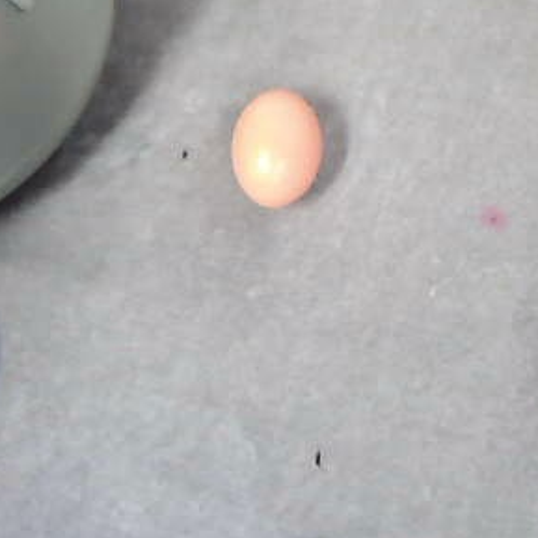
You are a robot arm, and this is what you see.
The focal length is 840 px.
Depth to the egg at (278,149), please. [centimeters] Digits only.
37.7

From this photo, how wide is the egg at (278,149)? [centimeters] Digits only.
4.2

